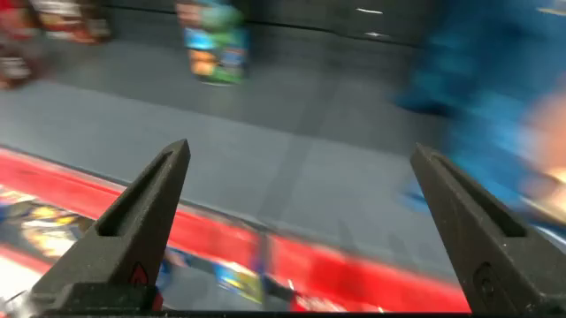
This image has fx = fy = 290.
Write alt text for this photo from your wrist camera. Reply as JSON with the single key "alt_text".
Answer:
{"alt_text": "Blurry view between two dark gripper jaws of a grey surface with a red strip along its front edge, with colourful items and blue material around it."}
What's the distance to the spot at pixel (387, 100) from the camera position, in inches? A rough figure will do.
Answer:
14 in
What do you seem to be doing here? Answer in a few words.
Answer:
Reaching toward a shelf
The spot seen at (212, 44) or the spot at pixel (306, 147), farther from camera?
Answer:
the spot seen at (212, 44)
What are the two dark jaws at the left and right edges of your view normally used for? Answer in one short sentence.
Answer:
They are used to grip and pick up objects.
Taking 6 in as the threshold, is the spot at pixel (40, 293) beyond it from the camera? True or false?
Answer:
false
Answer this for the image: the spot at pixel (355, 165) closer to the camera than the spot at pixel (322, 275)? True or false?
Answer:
false
